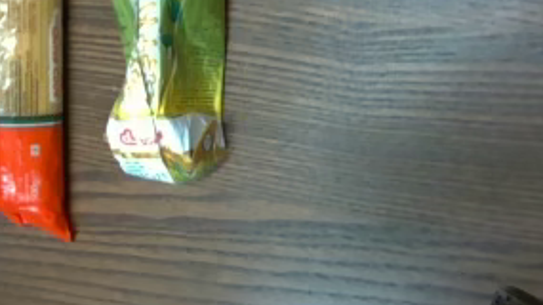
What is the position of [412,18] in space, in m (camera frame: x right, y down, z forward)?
(0.062, -0.060, 0.283)

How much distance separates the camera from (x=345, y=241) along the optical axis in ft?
1.013

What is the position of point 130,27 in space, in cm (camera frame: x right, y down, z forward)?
(-6.4, -5.7, 27.3)

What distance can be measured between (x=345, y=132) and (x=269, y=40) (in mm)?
57

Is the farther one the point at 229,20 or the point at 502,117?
the point at 229,20

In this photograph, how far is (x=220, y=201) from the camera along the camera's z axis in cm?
32.3

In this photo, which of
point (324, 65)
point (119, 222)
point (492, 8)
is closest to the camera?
point (492, 8)

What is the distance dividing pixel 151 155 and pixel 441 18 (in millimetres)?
143

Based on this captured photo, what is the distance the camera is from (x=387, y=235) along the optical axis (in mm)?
303

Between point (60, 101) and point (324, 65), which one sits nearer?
point (324, 65)

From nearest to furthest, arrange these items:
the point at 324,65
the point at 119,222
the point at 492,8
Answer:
1. the point at 492,8
2. the point at 324,65
3. the point at 119,222

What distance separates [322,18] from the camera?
293 millimetres

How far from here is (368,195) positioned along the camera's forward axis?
0.990ft

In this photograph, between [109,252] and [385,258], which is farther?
[109,252]

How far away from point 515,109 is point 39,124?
22.9 cm

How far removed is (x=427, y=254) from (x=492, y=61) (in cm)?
9.1

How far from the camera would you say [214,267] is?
32.9 centimetres

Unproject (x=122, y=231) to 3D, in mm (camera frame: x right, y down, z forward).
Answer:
(-83, 44, 341)

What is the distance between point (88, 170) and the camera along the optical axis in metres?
0.341

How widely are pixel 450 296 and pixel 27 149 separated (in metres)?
0.220

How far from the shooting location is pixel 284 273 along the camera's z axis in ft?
1.048

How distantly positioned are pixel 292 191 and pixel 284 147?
0.072 ft

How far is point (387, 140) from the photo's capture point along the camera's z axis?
0.968 ft
